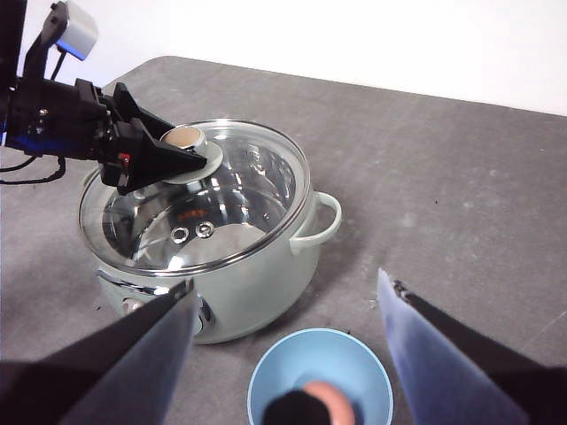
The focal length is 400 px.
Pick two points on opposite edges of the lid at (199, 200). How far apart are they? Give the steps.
Physical size ≈ 22.9 cm
Edge pixels: (94, 254), (299, 149)
Size in the image = √((299 - 94)² + (254 - 149)²) = 230 px
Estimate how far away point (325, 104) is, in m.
0.783
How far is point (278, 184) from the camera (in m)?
0.479
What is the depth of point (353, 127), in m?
0.715
